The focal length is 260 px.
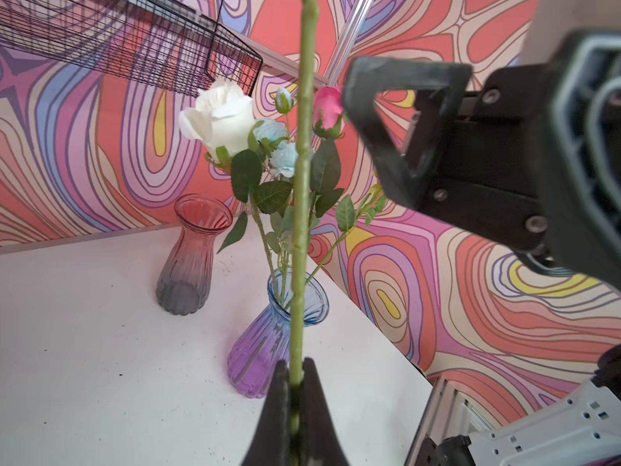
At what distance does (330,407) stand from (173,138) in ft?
2.111

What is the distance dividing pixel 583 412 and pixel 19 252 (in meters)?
0.891

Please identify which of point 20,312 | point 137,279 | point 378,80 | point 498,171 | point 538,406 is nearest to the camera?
point 378,80

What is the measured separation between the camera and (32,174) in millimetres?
428

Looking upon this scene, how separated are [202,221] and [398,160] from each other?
0.416m

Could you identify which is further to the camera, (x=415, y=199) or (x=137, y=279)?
(x=137, y=279)

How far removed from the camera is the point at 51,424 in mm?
314

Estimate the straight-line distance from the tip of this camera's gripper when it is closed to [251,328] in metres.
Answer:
0.364

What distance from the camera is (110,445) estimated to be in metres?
0.330

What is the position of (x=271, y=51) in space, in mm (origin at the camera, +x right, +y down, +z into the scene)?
(-93, -395, 592)

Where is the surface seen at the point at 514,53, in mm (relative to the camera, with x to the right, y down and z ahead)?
(413, -344, 562)

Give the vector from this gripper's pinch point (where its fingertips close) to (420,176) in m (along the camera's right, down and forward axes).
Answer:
(0.063, -0.076, 0.041)

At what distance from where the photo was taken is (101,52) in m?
0.409

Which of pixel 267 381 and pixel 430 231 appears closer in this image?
pixel 267 381

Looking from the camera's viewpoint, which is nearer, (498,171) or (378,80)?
(378,80)

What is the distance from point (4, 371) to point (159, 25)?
1.834 ft

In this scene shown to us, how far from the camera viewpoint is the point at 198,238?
1.403ft

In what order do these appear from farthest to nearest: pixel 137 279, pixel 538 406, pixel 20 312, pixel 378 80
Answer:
pixel 538 406
pixel 137 279
pixel 20 312
pixel 378 80

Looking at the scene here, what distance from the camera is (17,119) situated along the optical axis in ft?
1.240

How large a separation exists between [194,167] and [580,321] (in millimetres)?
917

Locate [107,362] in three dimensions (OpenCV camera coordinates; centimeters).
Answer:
(-32.4, 19.3, 39.1)

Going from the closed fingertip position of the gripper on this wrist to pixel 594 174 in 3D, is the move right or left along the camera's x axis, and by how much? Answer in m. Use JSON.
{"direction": "right", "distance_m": 0.073}

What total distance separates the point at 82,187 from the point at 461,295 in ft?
2.954

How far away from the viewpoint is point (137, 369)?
15.95 inches

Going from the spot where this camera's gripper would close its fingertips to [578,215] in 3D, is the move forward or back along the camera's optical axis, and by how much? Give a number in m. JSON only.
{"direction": "back", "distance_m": 0.026}

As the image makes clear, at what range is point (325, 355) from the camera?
612 millimetres

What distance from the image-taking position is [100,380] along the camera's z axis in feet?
1.218
